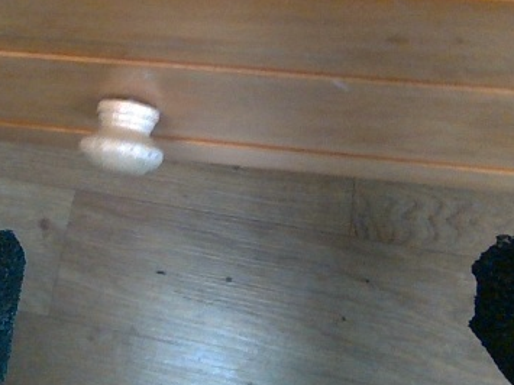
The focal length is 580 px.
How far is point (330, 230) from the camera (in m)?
0.481
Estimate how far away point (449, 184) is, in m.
0.219
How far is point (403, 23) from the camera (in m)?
0.108
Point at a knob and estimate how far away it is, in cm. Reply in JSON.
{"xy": [120, 138], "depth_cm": 16.6}
